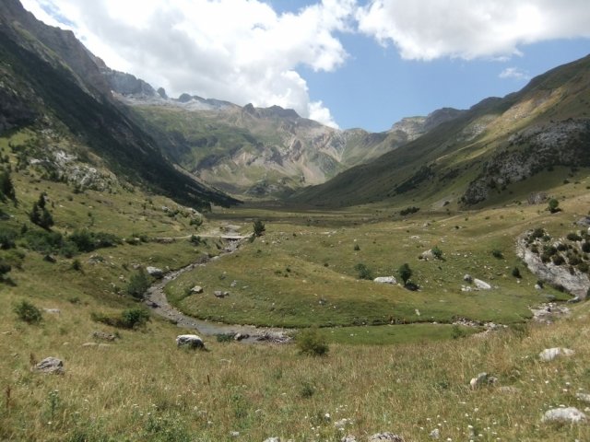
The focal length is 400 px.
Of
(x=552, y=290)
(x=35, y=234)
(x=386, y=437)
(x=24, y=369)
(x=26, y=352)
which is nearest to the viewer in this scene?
(x=386, y=437)

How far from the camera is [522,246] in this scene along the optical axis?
2662 inches

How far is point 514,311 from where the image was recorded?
4966 centimetres

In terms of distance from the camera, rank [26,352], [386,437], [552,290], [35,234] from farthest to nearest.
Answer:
[35,234]
[552,290]
[26,352]
[386,437]

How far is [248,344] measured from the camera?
134 feet

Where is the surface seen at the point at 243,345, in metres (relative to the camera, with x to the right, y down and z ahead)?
(-5.00, 12.20, 38.84)

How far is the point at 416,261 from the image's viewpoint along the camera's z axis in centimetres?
6656

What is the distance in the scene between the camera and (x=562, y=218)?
7156 cm

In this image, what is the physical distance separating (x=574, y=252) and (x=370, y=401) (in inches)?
2596

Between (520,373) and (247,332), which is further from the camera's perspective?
(247,332)

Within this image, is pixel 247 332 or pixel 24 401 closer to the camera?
pixel 24 401

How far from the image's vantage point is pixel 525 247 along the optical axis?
67.1 meters

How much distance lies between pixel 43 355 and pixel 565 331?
77.4 feet

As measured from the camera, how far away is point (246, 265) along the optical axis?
68688 millimetres

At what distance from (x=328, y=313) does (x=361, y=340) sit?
873cm

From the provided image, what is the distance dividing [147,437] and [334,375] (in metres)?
10.5

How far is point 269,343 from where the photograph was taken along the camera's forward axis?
43.1 m

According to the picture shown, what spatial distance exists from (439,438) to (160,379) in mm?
12138

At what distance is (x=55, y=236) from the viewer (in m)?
71.5

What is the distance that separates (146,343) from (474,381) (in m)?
26.8

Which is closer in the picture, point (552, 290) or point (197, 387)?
point (197, 387)

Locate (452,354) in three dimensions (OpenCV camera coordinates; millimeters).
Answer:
(7045, 6012, 17828)

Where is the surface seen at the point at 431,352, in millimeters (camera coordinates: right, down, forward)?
(7056, 6771, 20500)
